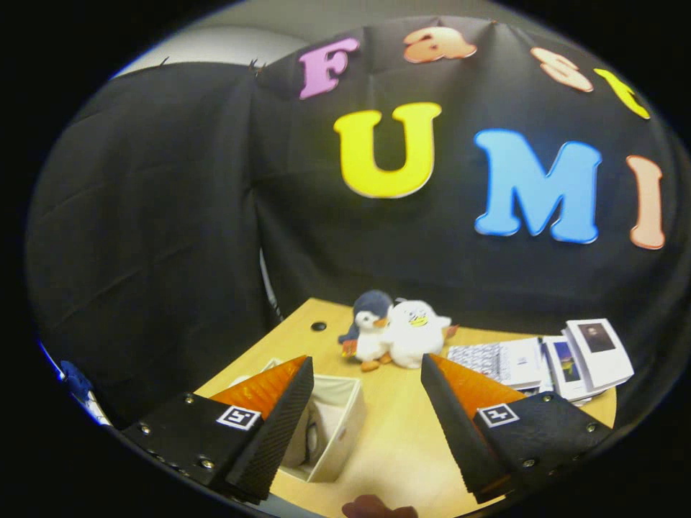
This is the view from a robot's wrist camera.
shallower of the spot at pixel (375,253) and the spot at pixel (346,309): The spot at pixel (375,253)
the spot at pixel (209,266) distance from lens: 36 inches
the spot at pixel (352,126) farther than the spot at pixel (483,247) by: 4 inches
